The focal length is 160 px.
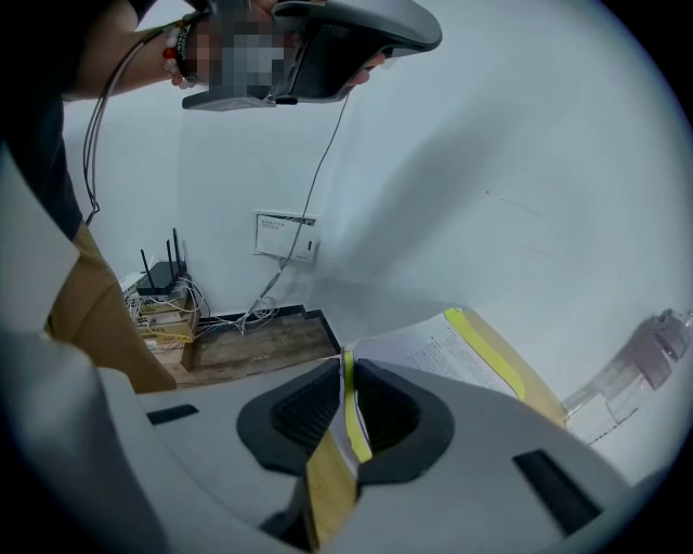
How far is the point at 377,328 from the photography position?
639 mm

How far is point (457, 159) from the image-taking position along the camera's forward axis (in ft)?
1.092

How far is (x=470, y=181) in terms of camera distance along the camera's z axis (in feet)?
1.042

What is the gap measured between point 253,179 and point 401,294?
0.764m

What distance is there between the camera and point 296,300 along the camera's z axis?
1.014 m

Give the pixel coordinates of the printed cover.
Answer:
[433, 350]

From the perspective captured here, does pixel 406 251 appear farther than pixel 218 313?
No

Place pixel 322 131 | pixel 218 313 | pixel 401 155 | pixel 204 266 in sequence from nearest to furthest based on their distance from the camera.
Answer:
pixel 401 155 < pixel 322 131 < pixel 204 266 < pixel 218 313

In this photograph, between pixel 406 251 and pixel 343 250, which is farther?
pixel 343 250

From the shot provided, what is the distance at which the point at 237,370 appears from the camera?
72.0 cm

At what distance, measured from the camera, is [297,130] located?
543 mm

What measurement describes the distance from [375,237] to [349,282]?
263 mm

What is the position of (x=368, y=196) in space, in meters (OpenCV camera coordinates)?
(0.083, -0.336, 0.637)

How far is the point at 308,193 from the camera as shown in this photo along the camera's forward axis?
72.4 cm

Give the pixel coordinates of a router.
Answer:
(160, 280)

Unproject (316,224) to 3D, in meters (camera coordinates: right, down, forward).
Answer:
(-0.168, -0.277, 0.829)

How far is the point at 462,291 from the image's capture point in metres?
0.364

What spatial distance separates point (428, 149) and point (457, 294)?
437mm

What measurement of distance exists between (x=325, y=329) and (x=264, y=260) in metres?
0.571
